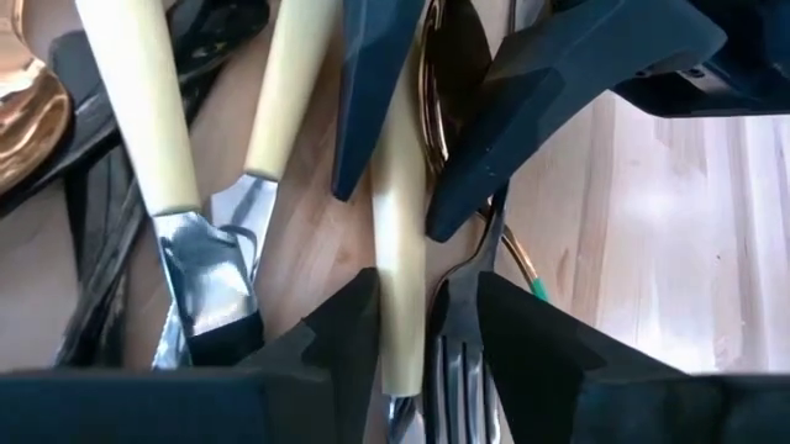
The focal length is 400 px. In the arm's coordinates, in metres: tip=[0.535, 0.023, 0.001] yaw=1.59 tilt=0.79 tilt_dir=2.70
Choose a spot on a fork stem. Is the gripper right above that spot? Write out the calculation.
Fork stem: pixel (467, 307)
Where the gripper would land: (432, 287)
Offset right in the picture ≈ 0.015 m
Offset up in the picture ≈ -0.003 m
Picture right, in the arm's axes = (cos(yaw), sin(yaw)) = (cos(1.59), sin(1.59)) = (-0.019, 1.000)
Picture up, in the arm's axes = (-sin(yaw), cos(yaw)) = (-1.000, -0.019)
Move = offset right · picture right + offset up · picture up = 0.015 · (-0.019, 1.000) + (-0.003) · (-1.000, -0.019) = (0.003, 0.015) m
Goal = tip + move = (0.535, 0.023) + (0.003, 0.015) = (0.538, 0.038) m
Distance to move = √(0.003² + 0.015²) = 0.015 m
Lined up (within 0.02 m)? 0.015 < 0.02, so yes
